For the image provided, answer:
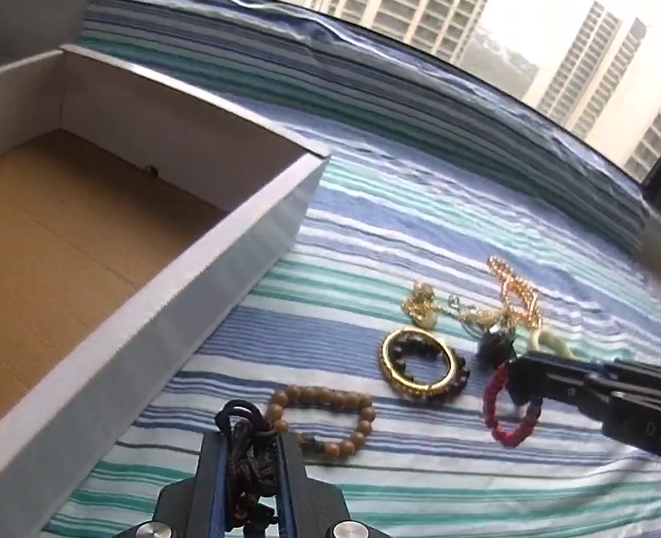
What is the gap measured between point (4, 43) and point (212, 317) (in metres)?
0.655

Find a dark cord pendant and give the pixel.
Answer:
[248,469]

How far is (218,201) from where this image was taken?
0.413 metres

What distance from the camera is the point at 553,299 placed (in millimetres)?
574

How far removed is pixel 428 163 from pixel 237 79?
0.325 metres

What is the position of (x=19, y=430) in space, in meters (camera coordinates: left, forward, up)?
(0.112, 0.127, -0.057)

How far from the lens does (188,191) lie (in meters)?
0.418

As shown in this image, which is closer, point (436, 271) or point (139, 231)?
point (139, 231)

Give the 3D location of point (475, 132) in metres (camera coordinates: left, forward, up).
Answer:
(-0.262, 0.746, 0.244)

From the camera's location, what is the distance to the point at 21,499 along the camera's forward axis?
140 mm

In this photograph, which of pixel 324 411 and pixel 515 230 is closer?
pixel 324 411

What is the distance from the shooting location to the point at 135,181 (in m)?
0.404

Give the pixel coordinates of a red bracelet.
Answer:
[505,411]

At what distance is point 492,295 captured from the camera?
507 mm

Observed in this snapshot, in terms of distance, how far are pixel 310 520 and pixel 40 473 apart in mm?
145

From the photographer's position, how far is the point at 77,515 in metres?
0.189

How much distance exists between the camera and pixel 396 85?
0.687 meters

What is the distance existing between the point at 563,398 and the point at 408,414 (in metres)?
0.152

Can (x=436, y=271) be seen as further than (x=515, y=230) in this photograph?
No
